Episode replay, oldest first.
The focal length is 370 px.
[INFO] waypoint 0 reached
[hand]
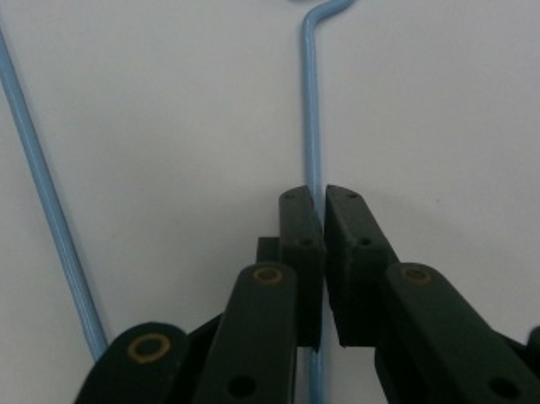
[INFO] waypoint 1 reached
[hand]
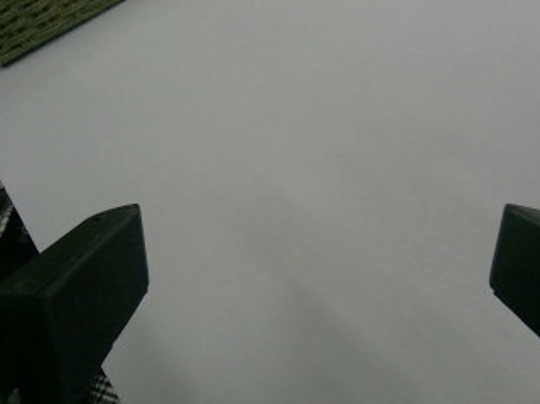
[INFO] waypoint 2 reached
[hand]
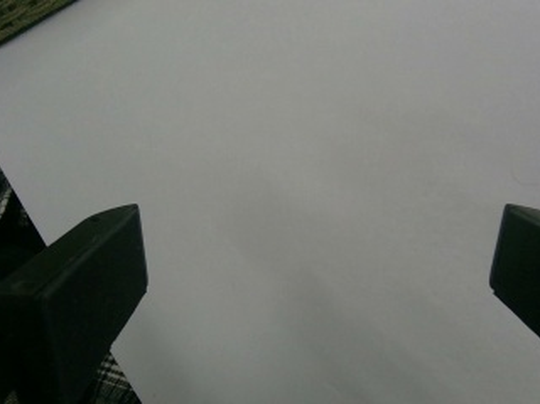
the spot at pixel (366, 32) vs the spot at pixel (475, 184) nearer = spot at pixel (475, 184)
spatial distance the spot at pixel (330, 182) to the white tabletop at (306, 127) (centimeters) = 4.4
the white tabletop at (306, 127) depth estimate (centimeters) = 23.1
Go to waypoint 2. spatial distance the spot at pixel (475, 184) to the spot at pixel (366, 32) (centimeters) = 13.9
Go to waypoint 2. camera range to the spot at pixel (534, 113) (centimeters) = 20.3
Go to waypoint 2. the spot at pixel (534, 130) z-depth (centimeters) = 19.8
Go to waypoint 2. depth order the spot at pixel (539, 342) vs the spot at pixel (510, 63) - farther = spot at pixel (510, 63)
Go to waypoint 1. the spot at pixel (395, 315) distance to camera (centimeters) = 17.8
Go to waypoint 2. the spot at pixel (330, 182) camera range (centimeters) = 20.9
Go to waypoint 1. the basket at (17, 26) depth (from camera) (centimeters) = 33.8
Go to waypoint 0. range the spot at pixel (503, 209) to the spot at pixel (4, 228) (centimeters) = 15.8
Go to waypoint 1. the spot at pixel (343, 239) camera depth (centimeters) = 20.4
